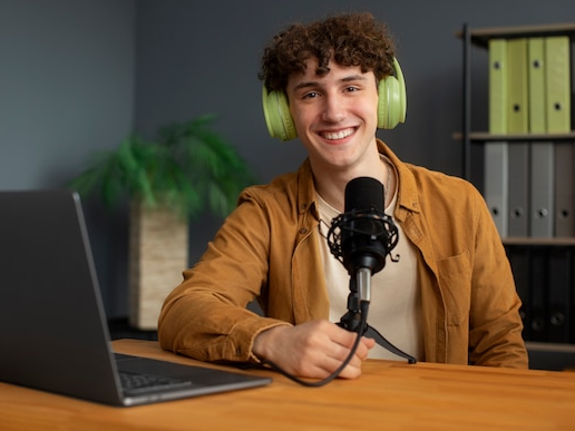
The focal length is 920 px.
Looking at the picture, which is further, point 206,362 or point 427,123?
point 427,123

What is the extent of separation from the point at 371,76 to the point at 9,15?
2.42 m

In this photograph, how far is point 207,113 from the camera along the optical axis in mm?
4542

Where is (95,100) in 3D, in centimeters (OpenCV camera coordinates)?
(-93, -55, 442)

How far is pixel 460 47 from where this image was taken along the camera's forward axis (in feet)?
13.1

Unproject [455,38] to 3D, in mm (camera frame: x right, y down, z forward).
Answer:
(734, -776, 4023)

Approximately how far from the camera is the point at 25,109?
3.97 meters

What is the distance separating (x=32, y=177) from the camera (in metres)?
4.02

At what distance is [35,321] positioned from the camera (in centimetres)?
109

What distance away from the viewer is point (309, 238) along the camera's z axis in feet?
6.29

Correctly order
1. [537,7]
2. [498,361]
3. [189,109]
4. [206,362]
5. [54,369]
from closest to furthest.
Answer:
1. [54,369]
2. [206,362]
3. [498,361]
4. [537,7]
5. [189,109]

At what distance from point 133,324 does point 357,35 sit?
7.92 ft

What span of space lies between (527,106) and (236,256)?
2.00m

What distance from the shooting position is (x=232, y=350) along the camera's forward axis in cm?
138

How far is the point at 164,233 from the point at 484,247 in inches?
92.1

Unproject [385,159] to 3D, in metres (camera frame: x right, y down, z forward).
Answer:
(0.22, -0.12, 2.05)

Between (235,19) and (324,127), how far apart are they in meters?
2.68

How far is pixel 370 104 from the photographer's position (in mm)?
1950

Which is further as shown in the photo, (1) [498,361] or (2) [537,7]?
(2) [537,7]

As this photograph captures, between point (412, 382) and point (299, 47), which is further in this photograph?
point (299, 47)

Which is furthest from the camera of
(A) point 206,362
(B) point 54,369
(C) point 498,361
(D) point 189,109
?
(D) point 189,109

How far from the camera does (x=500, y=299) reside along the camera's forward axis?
1.86 meters

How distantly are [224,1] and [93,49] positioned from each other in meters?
0.68
